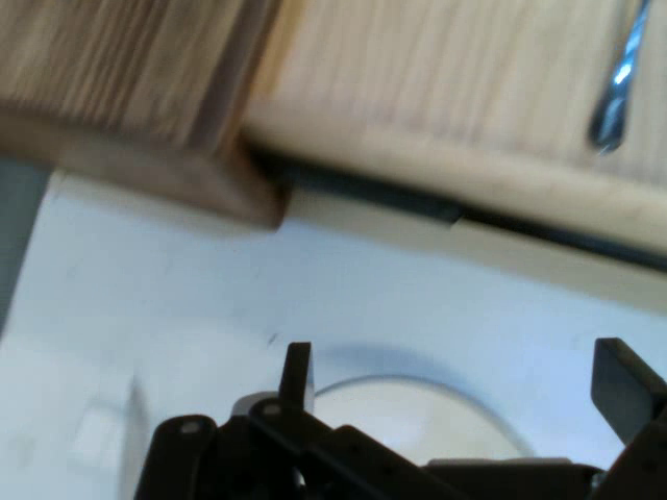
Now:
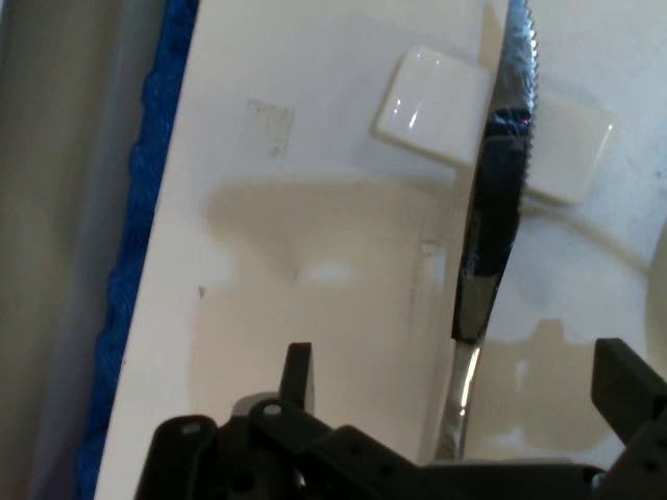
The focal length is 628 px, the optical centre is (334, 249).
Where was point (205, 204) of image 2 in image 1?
out of view
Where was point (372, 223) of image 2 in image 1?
out of view
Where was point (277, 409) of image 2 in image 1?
on the gripper
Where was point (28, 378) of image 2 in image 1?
out of view
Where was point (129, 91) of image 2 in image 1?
out of view
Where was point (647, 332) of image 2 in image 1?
out of view
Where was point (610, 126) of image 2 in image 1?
hidden
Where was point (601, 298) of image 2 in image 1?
out of view
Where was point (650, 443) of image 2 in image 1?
on the gripper
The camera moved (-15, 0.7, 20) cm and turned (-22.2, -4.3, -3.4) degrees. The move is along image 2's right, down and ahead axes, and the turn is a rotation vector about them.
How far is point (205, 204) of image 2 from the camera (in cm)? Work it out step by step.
Same point in image 1: out of view, so can't triangulate
Depth by eye ≈ 25.3 cm
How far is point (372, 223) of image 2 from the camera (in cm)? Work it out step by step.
Same point in image 1: out of view, so can't triangulate
Depth by eye ≈ 23.9 cm
